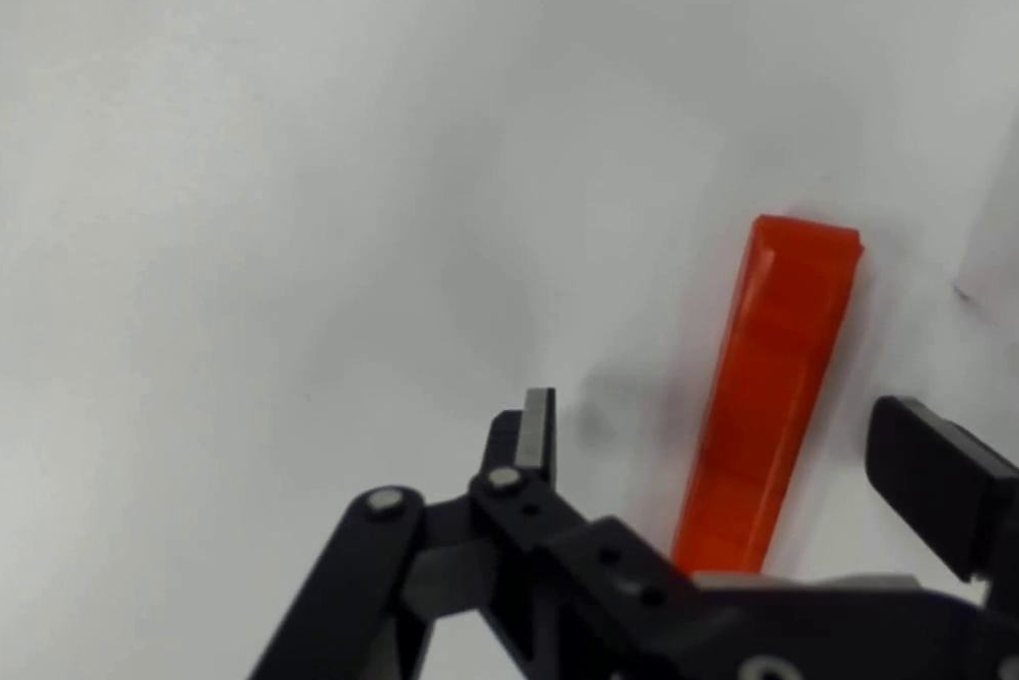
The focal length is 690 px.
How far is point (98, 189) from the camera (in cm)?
17.3
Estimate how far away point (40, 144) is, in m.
0.172
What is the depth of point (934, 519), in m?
0.135
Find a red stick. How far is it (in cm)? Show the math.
Position in the image: (775, 387)
Edge pixels: (712, 385), (814, 412)
Apparent span = √((814 - 712)² + (412 - 385)²) = 106 px
Actual span ≈ 2.2 cm
Depth = focal length · actual span / apparent span = 690 · 2.2 / 106 = 14.3 cm
